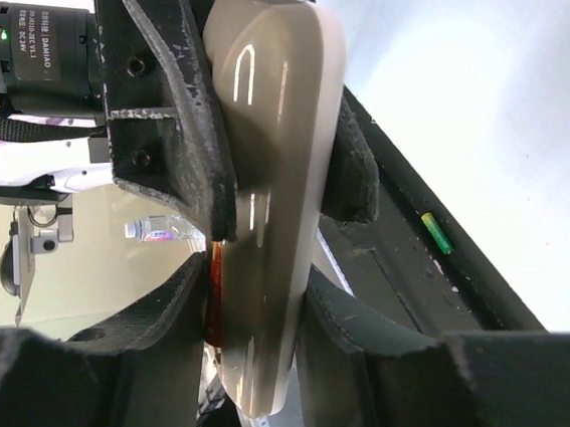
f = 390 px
### distance left right from fingers to the green battery near (427, 218)? Measure in millimetres. No need to be exact.
Compared with the fingertips, the green battery near (427, 218) sits off to the side by 171 mm to the right.

### What forward advance puts the fingertips level with the green battery near (427, 218)? Measure in millimetres. No need to be exact.
Only counting the approach direction, the green battery near (427, 218) is forward of the fingertip plane by 153 mm.

